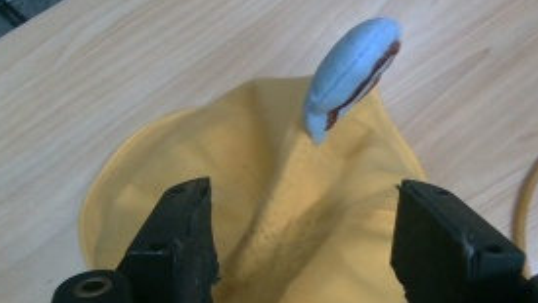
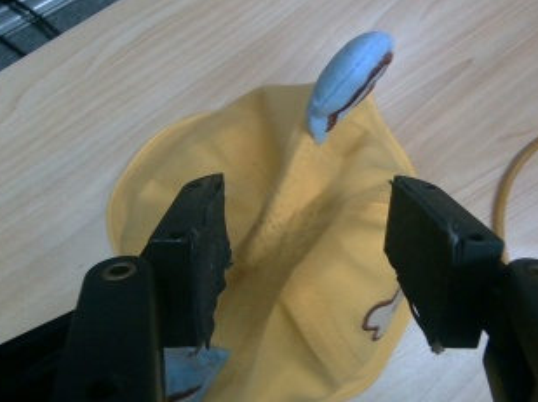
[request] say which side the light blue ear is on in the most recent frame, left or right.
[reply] right
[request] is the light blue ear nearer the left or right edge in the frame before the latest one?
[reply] right
